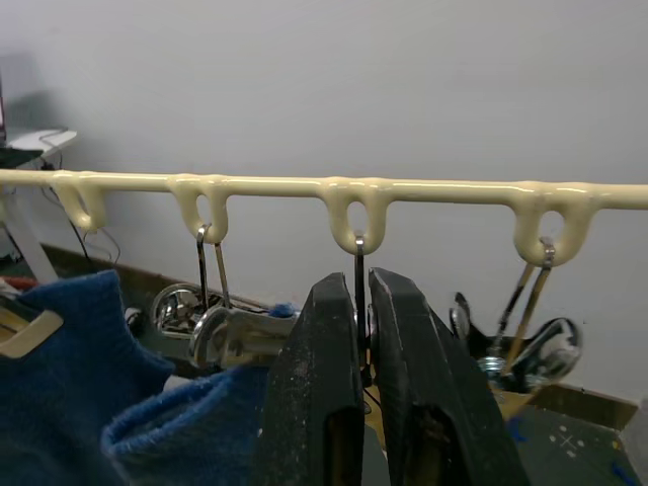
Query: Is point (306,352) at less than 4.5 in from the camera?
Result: Yes.
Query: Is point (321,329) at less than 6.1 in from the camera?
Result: Yes.
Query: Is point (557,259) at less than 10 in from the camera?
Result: Yes.
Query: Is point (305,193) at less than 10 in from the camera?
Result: Yes.
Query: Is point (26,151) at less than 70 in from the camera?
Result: Yes.
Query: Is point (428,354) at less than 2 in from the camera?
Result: No.
